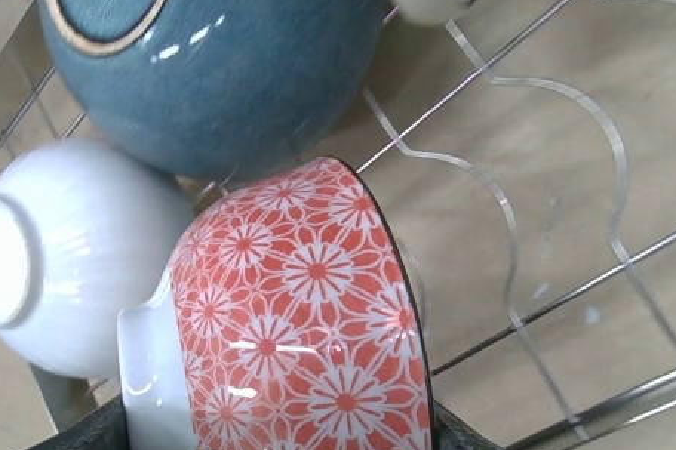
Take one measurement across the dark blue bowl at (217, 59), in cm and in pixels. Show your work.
Physical span ≈ 11.3 cm
Edges: (57, 65), (368, 65)
Span in pixels = 368 - 57 = 311 px
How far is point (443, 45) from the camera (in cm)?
24.6
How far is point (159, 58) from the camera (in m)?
0.18
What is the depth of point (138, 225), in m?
0.24
